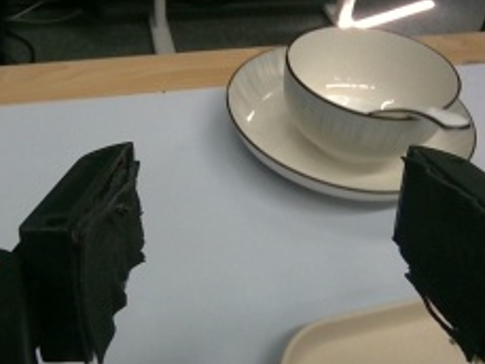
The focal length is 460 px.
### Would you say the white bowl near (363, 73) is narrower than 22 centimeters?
yes

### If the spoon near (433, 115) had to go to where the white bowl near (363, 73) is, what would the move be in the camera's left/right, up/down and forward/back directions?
2 centimeters to the left, then 4 centimeters up, then 9 centimeters forward

